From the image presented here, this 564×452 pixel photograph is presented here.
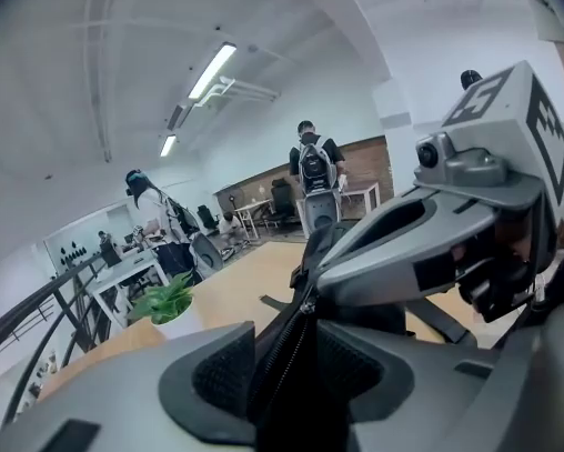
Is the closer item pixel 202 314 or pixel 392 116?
pixel 202 314

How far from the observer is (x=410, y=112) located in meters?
1.66

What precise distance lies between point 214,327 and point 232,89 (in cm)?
321.9

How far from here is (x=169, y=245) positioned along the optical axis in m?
1.57

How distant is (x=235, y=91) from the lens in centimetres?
238.6

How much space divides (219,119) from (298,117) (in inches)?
89.50

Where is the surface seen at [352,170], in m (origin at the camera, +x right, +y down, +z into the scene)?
(1.215, -0.980, 2.742)

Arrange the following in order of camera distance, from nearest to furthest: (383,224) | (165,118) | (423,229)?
(423,229) → (383,224) → (165,118)

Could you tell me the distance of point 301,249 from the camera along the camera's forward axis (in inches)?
26.38

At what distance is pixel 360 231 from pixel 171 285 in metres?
0.38

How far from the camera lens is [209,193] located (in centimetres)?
563.4

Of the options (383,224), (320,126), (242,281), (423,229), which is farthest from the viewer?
(320,126)

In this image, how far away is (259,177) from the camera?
4.03m

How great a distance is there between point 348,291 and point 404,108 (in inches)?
107.08

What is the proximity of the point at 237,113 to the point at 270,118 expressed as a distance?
3.416 feet

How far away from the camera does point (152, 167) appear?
4.43 metres

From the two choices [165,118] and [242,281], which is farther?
[165,118]

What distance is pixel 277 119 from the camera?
10.402 ft

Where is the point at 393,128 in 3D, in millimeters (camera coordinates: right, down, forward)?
(1554, -1410, 1954)

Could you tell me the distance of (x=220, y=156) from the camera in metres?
4.58

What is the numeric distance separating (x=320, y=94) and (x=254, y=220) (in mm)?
2967

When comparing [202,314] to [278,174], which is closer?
[202,314]

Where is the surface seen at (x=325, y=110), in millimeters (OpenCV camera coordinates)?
(749, -2019, 2590)
